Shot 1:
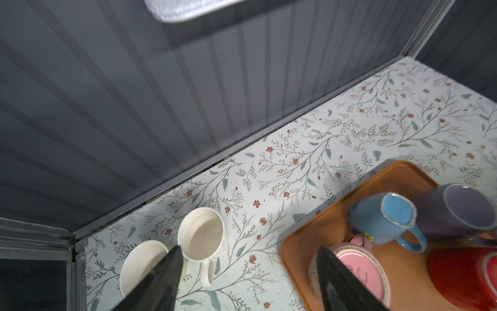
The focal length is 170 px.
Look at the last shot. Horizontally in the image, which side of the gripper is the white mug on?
left
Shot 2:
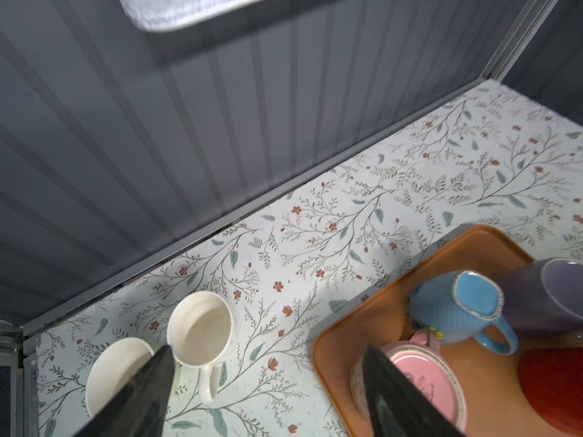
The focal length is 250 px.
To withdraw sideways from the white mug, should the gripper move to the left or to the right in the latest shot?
right
